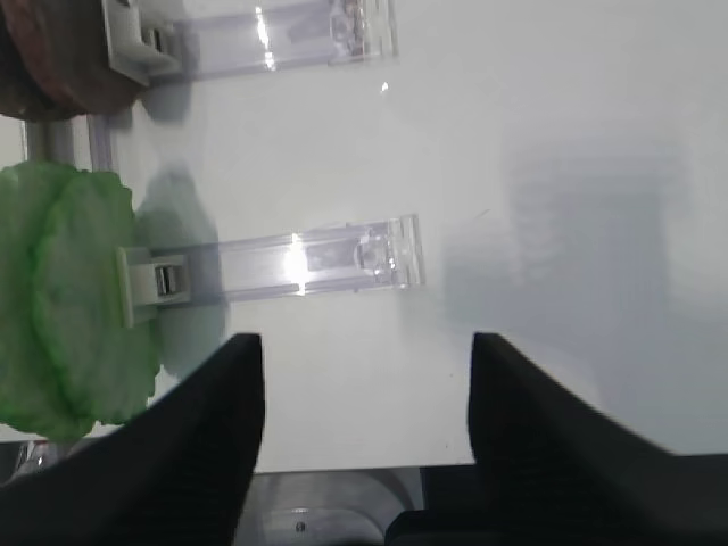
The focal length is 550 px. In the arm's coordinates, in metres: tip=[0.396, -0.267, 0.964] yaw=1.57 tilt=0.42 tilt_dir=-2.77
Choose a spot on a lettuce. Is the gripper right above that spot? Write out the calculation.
Lettuce: pixel (68, 302)
Where the gripper would land: (417, 322)
Gap right in the picture ≈ -0.130 m
Gap up in the picture ≈ 0.015 m
Picture right, in the arm's axes = (cos(yaw), sin(yaw)) = (cos(1.57), sin(1.57)) = (0.001, 1.000)
Picture up, in the arm's axes = (-sin(yaw), cos(yaw)) = (-1.000, 0.001)
Move = gap right × picture right + gap up × picture up = -0.130 × (0.001, 1.000) + 0.015 × (-1.000, 0.001) = (-0.015, -0.130) m
Goal = tip + move = (0.396, -0.267) + (-0.015, -0.130) = (0.381, -0.397) m
Distance to move = √((-0.015)² + (-0.130)²) = 0.131 m
Lined up (within 0.02 m)? 0.131 ≥ 0.02, so no
